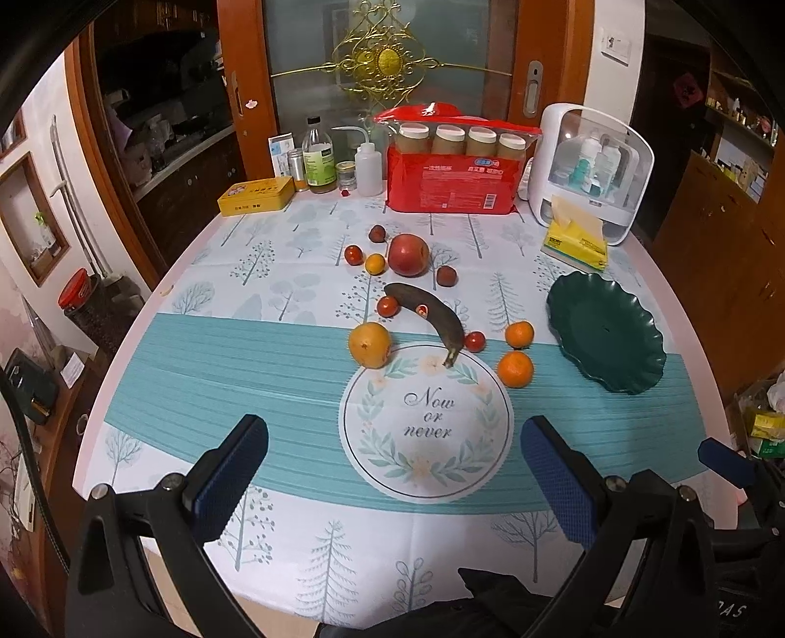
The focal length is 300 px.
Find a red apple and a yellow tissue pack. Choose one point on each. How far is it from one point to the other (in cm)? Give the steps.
Red apple: pixel (407, 257), depth ≈ 44.5 cm
Yellow tissue pack: pixel (573, 240), depth ≈ 47.9 cm
Gap in the image plane ≈ 32.9 cm
Depth gap = 47.9 − 44.5 = 3.4 cm
Distance = √(gap in the image plane² + depth gap²) = √(32.9² + 3.4²) = 33.1 cm
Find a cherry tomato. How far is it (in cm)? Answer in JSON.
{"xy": [475, 339], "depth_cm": 37.9}
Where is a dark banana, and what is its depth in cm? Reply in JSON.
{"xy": [412, 298], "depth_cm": 41.8}
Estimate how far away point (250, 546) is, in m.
0.24
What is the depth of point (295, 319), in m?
0.43
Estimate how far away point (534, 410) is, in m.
0.34
